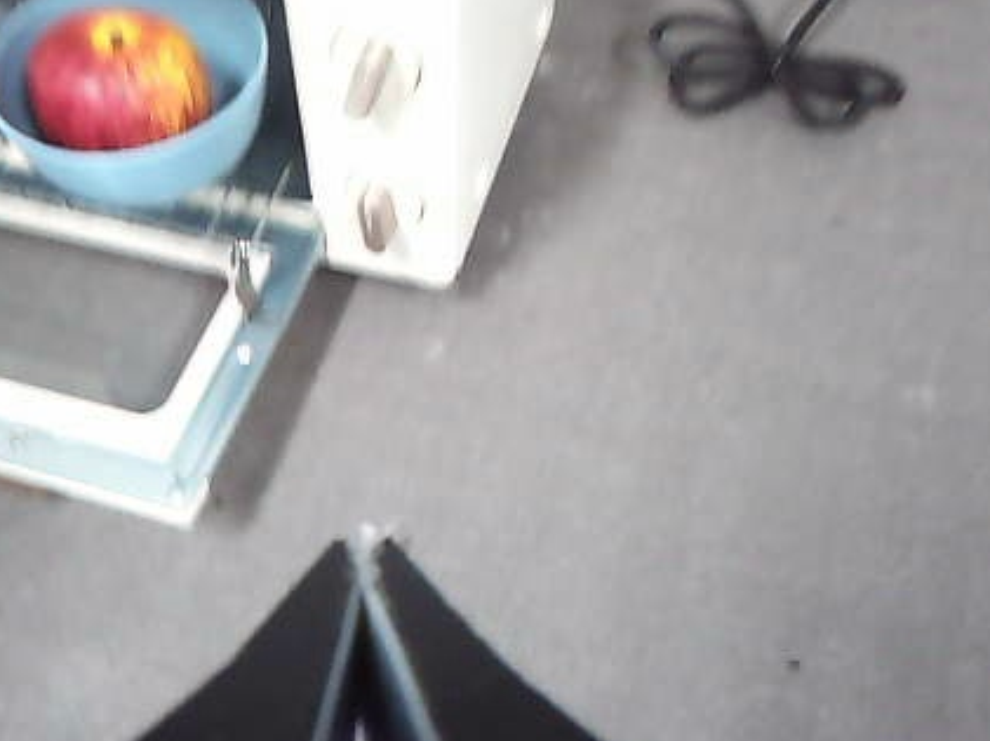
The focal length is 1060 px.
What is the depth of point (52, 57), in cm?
43.0
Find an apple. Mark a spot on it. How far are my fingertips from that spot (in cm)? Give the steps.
Where the fingertips would meet: pixel (366, 565), depth ≈ 13.4 cm
Apple: pixel (116, 78), depth ≈ 42.2 cm
Ahead = object depth - fingertip depth = 42.2 - 13.4 = 28.8 cm
Right of the fingertips ≈ -9.9 cm
Down from the fingertips ≈ -13.8 cm
Straight-line distance = √(ahead² + right² + down²) = √(28.8² + (-9.9)² + (-13.8)²) = 33.4 cm
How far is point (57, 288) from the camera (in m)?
0.556
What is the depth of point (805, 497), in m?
0.460
